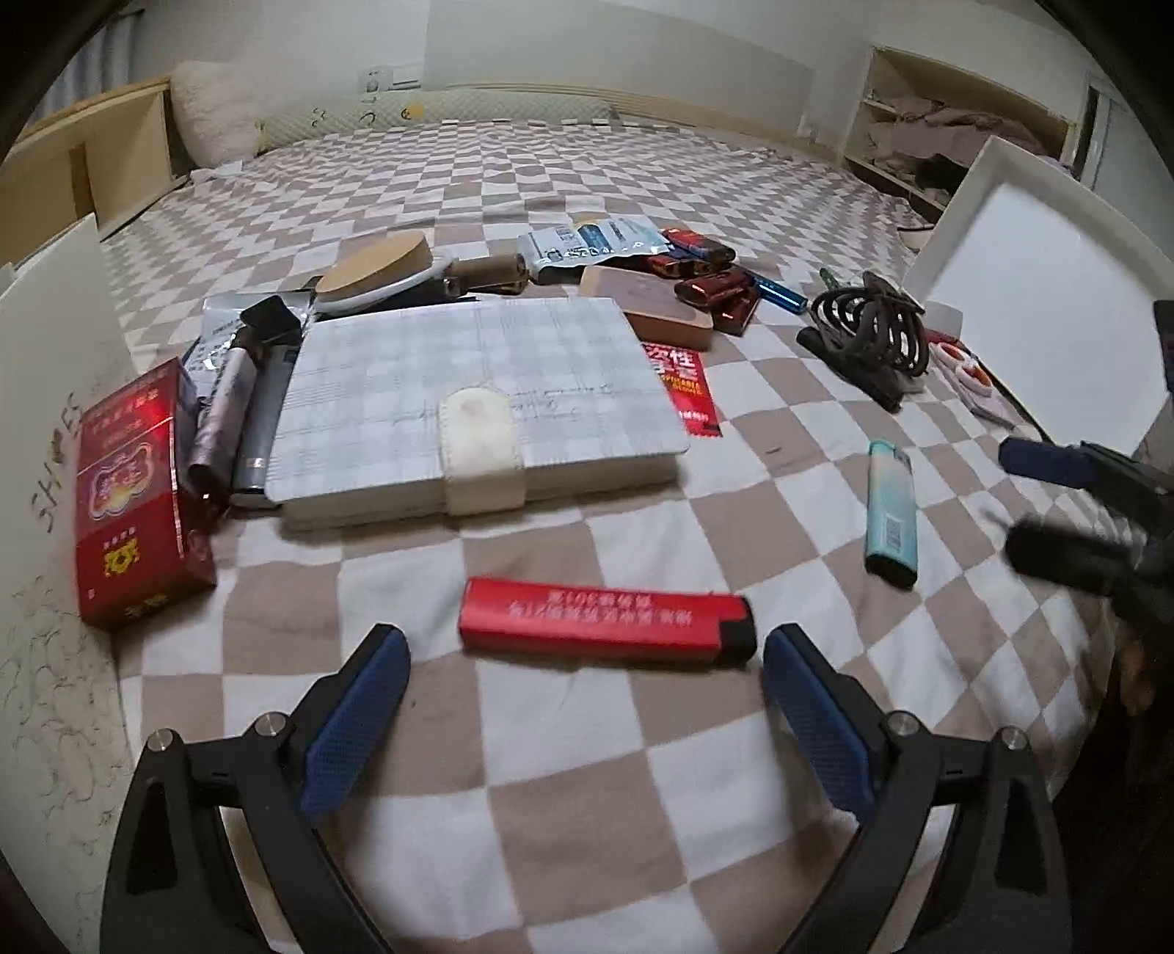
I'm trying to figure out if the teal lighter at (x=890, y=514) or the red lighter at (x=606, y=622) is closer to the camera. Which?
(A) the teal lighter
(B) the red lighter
(B)
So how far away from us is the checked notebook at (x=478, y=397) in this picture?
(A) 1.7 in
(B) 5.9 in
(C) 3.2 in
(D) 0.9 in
(B)
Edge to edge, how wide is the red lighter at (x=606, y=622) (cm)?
1.9 cm
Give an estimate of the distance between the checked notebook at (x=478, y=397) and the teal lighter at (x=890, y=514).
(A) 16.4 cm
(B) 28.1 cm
(A)
